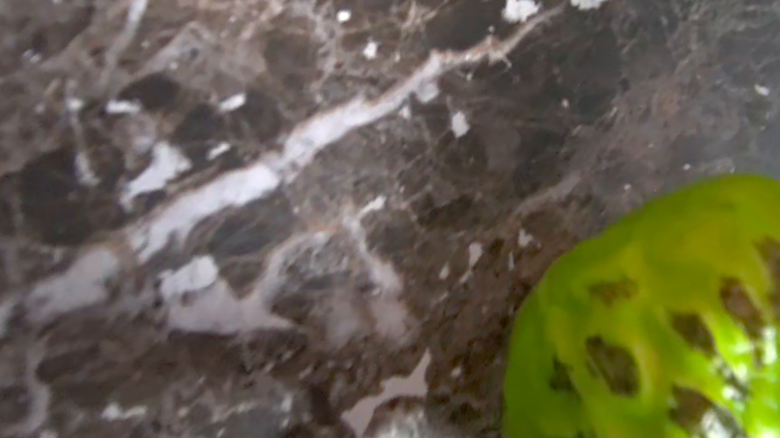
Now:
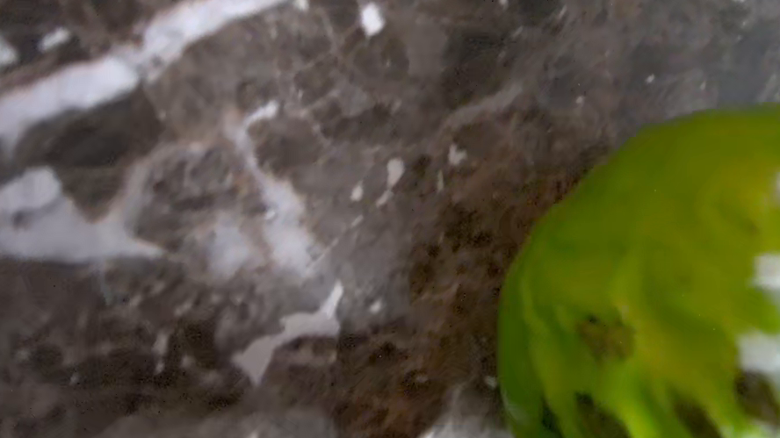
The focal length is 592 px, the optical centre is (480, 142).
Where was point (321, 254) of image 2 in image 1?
[415, 326]
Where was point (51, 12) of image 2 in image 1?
[217, 128]
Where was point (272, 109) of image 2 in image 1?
[380, 202]
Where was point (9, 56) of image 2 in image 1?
[185, 165]
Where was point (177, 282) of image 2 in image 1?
[302, 350]
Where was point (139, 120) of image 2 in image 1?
[278, 215]
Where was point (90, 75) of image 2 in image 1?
[244, 178]
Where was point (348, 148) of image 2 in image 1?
[438, 234]
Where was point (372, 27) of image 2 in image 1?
[460, 131]
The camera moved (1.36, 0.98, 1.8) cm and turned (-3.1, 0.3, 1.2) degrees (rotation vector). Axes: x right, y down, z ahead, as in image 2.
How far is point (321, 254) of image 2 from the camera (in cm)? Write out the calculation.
Same point in image 1: (415, 326)
Lens distortion: small, but non-square pixels can throw off triangulation
Depth ≈ 9.8 cm
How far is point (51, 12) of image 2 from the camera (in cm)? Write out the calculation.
Same point in image 1: (217, 128)
Lens distortion: small, but non-square pixels can throw off triangulation
Depth ≈ 7.9 cm
